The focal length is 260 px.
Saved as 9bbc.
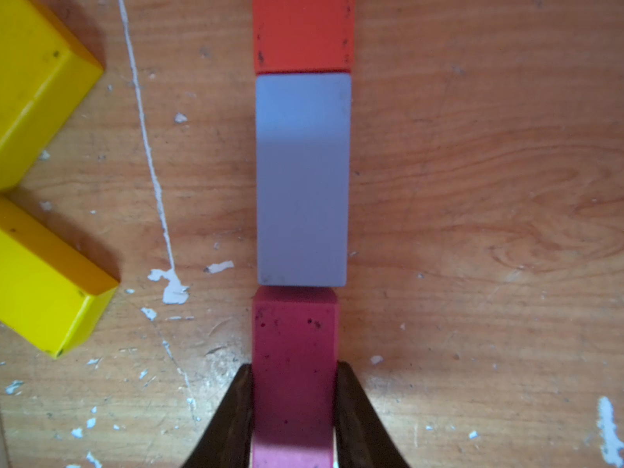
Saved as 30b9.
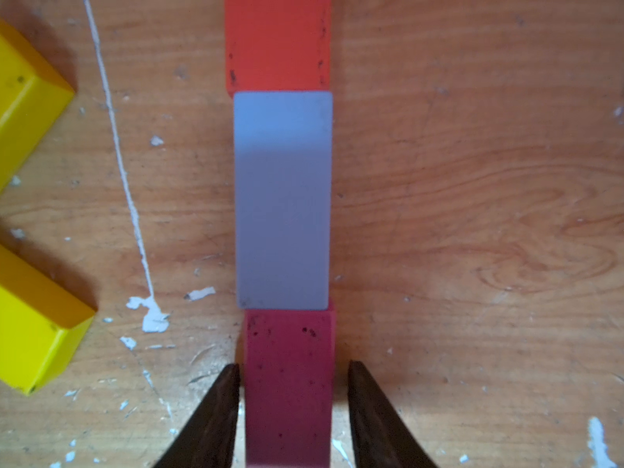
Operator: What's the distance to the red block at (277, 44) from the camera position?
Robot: 2.9 inches
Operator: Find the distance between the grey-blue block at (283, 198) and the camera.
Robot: 3.1 inches
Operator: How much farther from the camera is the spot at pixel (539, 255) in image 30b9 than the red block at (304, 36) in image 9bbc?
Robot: 0.9 inches
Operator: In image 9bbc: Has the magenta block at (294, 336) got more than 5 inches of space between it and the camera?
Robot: no
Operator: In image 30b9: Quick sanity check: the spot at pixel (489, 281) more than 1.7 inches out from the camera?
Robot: yes
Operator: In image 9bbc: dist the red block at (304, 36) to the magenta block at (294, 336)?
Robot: 3.3 inches
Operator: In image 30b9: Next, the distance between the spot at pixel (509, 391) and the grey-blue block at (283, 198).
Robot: 4.3 inches
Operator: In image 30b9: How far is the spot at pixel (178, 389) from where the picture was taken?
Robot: 4.0 inches
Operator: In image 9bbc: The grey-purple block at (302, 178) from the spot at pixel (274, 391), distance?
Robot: 2.5 inches
